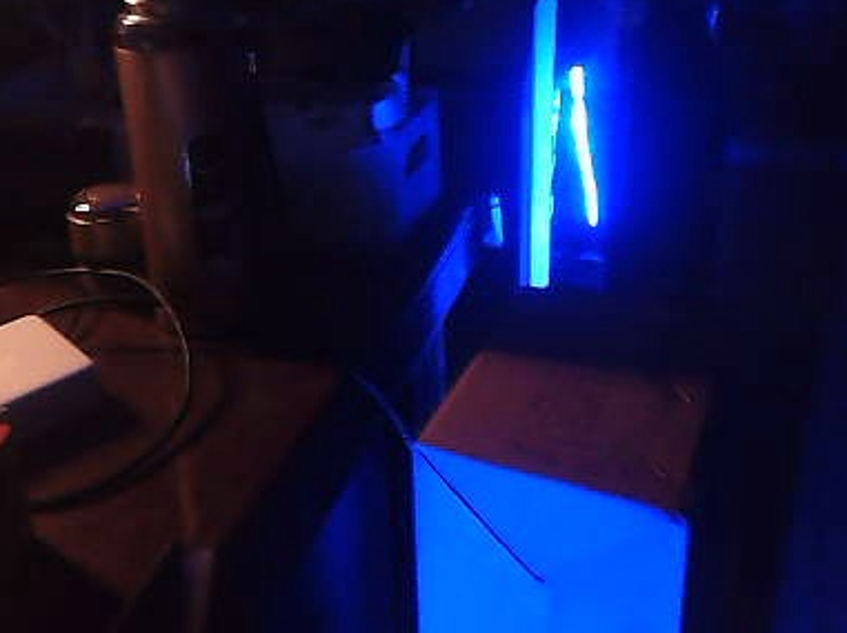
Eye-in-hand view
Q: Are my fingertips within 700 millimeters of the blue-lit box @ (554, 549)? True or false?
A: true
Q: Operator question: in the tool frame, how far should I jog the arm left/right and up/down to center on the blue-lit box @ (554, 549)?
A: right by 115 millimeters, then down by 279 millimeters
